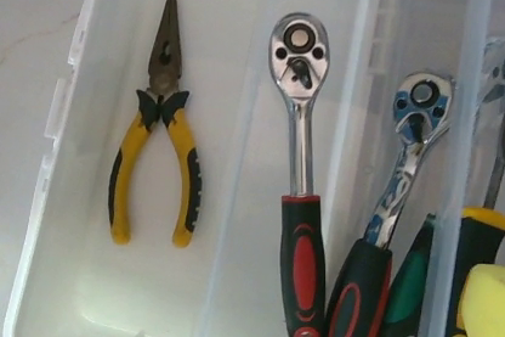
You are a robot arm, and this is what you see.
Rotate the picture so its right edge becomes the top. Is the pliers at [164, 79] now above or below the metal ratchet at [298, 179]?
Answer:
Below
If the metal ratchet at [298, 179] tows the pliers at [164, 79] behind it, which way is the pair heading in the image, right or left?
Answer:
Right
